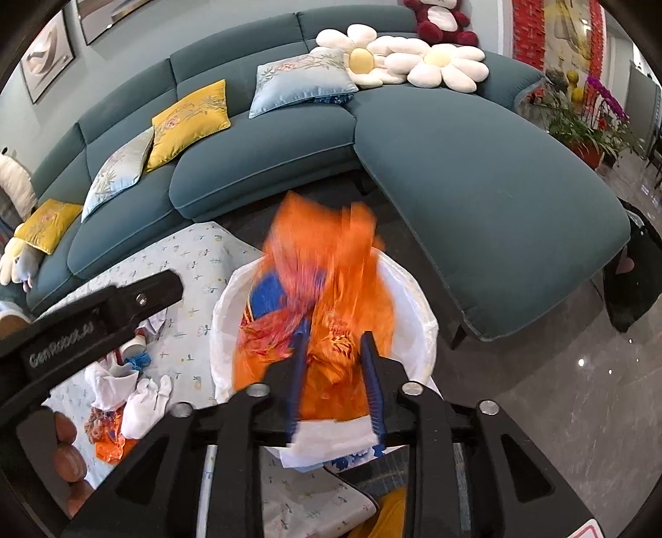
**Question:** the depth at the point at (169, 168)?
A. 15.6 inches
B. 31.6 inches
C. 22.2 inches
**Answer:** B.

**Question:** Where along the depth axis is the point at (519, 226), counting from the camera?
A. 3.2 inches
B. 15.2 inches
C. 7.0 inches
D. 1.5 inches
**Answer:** B.

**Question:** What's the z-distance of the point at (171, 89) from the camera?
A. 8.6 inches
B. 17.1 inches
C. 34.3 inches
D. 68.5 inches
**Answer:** C.

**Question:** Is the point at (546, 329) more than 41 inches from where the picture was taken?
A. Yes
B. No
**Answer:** B.

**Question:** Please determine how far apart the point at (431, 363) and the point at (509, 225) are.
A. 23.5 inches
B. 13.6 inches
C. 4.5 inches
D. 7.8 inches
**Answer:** B.

